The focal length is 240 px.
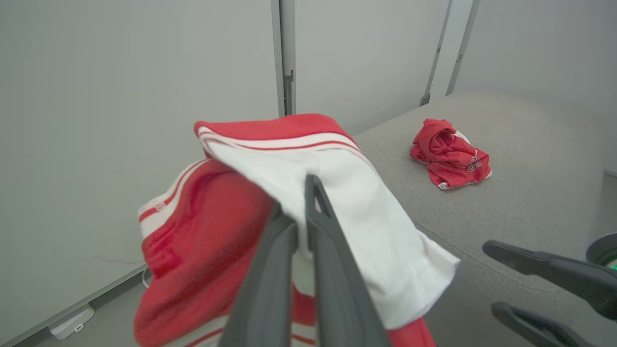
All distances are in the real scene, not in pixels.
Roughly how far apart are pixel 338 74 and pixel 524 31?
3.082 ft

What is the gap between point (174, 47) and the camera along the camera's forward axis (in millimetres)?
494

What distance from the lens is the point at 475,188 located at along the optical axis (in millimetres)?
456

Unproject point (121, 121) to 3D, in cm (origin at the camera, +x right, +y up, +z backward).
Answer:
(-39.2, 9.5, -48.0)

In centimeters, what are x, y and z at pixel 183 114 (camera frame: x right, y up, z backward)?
(-30.1, 12.6, -56.3)

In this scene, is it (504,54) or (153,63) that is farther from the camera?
(504,54)

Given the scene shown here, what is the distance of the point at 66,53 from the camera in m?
0.381

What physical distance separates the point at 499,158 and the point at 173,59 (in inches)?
30.38

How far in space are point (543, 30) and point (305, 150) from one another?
4.818 ft

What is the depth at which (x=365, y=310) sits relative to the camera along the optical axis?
0.054 metres

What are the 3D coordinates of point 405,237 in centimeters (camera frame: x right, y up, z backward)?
(5.5, -4.0, -13.2)

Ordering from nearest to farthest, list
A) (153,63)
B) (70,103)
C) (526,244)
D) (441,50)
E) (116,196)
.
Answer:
(526,244), (70,103), (153,63), (116,196), (441,50)

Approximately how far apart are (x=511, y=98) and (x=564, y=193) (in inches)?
23.68

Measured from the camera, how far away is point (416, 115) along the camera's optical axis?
2.616 feet

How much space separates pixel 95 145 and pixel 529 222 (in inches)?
32.73

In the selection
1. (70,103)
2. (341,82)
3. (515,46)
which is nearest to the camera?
(70,103)

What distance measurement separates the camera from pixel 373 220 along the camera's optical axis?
0.392 feet

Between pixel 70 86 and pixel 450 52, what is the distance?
1.621 meters

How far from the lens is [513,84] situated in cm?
113.3

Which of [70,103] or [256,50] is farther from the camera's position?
[256,50]

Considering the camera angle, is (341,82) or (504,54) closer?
(341,82)

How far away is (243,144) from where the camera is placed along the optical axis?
0.112m

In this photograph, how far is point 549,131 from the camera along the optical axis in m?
0.653
